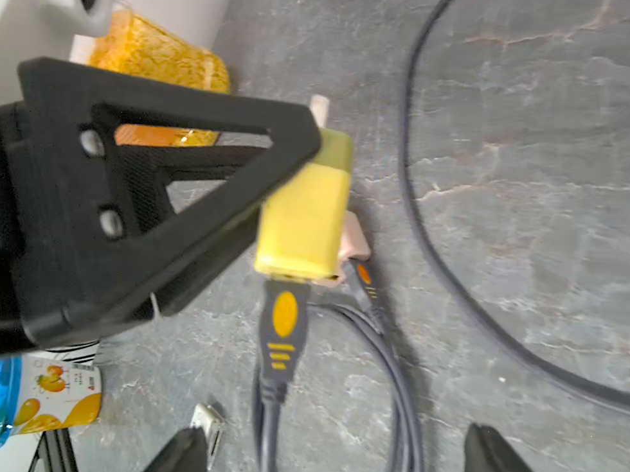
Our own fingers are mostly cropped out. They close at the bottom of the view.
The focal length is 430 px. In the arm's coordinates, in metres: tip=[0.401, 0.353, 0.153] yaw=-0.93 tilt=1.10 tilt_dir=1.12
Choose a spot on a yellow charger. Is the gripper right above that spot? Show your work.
Yellow charger: pixel (303, 210)
Spot straight below the gripper: (551, 440)
Offset right in the picture ≈ -0.020 m
Offset up in the picture ≈ 0.061 m
Picture right, in the arm's axes = (cos(yaw), sin(yaw)) = (cos(-0.93), sin(-0.93)) = (0.598, -0.802)
Picture up, in the arm's axes = (-sin(yaw), cos(yaw)) = (0.802, 0.598)
Move = offset right × picture right + offset up × picture up = -0.020 × (0.598, -0.802) + 0.061 × (0.802, 0.598) = (0.037, 0.053) m
Target = tip + move = (0.401, 0.353) + (0.037, 0.053) = (0.438, 0.406) m
Distance to move = √(0.037² + 0.053²) = 0.065 m
Lined up (within 0.02 m)? 0.065 ≥ 0.02, so no
